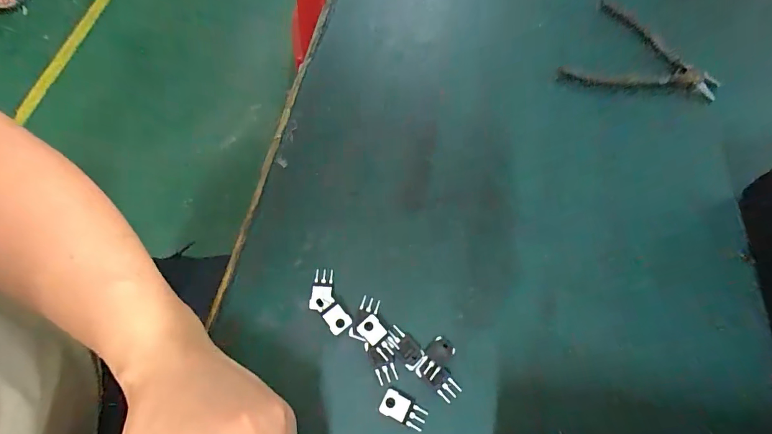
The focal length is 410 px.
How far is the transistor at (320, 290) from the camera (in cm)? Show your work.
Opposite edges: (329, 269), (320, 312)
True size ≈ 3.3 cm
Size in the image = √((329 - 320)² + (312 - 269)²) = 44 px
Distance from the camera = focal length × true size / size in the image = 410 × 3.3 / 44 = 30.8 cm
